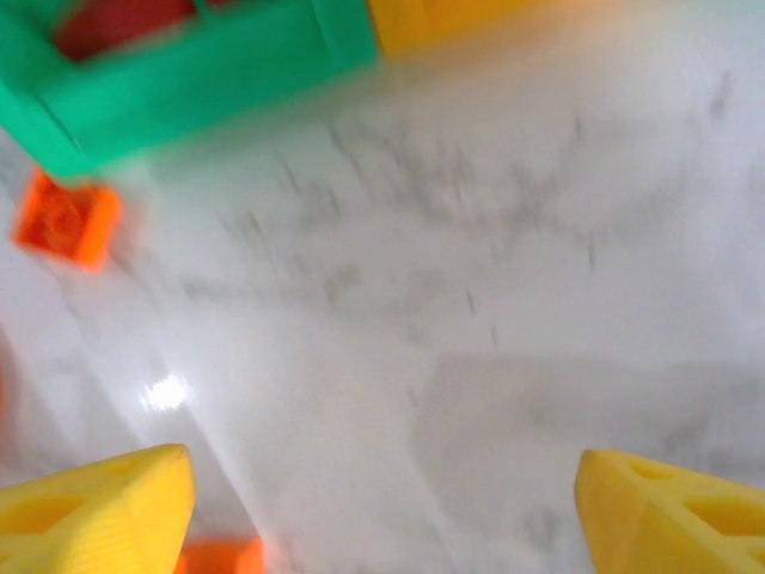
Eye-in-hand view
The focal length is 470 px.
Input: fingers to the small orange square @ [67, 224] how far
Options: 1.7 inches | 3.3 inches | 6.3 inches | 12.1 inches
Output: 6.3 inches
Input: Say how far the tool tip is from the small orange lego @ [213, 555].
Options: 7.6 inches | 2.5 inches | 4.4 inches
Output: 4.4 inches
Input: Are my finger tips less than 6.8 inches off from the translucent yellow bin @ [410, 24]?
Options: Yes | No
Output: Yes
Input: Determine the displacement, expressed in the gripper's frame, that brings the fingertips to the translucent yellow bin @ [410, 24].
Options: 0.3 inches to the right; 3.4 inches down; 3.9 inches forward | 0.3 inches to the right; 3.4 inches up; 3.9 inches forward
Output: 0.3 inches to the right; 3.4 inches up; 3.9 inches forward
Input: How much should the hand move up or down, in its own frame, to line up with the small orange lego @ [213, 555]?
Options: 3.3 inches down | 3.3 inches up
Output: 3.3 inches down
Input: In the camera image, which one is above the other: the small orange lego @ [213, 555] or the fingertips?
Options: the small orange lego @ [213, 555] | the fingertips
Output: the fingertips
